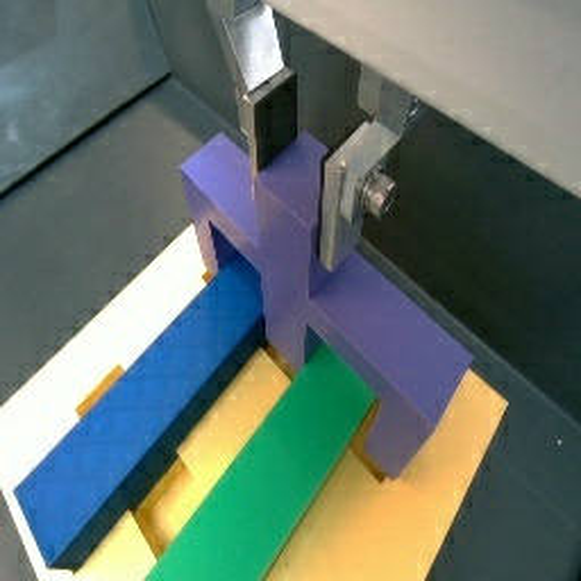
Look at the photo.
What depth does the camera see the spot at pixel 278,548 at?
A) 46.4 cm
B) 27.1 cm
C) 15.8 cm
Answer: C
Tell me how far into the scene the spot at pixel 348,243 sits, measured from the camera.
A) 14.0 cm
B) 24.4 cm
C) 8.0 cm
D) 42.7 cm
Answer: A
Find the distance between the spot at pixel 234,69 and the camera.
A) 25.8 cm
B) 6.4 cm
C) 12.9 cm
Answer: C
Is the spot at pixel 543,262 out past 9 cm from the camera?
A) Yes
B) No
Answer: A
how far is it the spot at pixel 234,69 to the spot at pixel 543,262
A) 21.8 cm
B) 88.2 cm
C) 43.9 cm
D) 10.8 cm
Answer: A
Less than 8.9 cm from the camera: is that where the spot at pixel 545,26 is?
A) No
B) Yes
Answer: B
